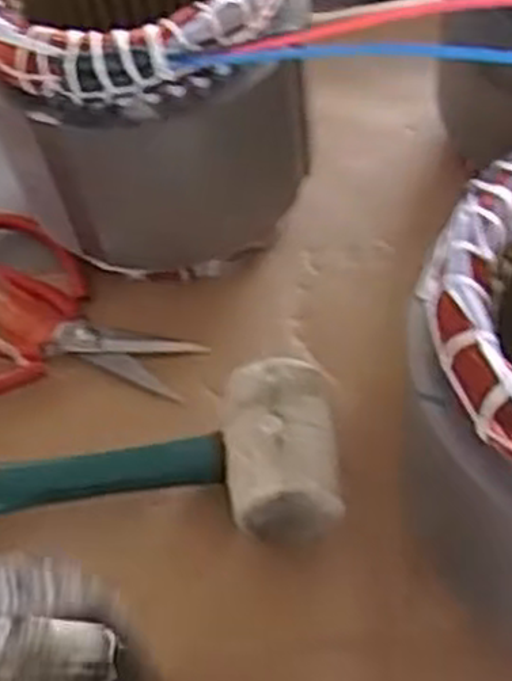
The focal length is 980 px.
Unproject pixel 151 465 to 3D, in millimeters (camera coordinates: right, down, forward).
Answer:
(-45, 54, 432)

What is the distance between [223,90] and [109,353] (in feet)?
0.485

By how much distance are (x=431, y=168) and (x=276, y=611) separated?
257 mm

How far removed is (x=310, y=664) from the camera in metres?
0.412

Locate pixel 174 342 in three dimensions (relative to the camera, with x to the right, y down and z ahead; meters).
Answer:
(-0.040, 0.001, 0.492)

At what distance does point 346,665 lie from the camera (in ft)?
1.345

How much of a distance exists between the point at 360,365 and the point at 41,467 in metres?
0.156

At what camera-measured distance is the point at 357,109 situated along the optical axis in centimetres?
56.9

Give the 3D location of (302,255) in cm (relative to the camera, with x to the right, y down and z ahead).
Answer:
(2.5, -4.5, 51.9)

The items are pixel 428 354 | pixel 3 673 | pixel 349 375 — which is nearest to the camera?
pixel 3 673

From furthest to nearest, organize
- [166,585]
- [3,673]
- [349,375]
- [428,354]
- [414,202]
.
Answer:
[414,202] → [349,375] → [166,585] → [428,354] → [3,673]

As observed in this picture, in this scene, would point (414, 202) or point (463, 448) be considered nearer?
point (463, 448)

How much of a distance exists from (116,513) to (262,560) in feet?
0.222

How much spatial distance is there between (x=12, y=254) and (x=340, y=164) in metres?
0.187

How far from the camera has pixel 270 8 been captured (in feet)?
1.327

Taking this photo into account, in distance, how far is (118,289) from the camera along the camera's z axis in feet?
1.693

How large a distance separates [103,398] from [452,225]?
0.222 metres

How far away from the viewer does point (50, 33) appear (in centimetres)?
38.8

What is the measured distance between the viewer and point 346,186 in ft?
1.774

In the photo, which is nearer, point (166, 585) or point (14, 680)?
point (14, 680)

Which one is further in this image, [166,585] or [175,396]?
[175,396]

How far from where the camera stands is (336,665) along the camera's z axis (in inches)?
16.16

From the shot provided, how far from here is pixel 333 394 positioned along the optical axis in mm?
470
